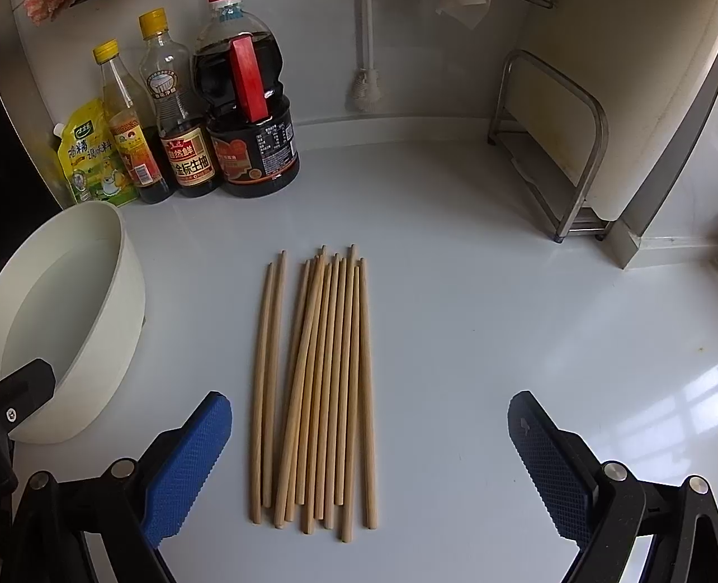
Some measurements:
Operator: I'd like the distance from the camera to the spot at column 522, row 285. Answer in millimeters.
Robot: 312
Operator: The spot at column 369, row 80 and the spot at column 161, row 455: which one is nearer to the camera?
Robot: spot at column 161, row 455
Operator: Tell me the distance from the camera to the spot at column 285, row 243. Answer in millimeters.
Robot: 355
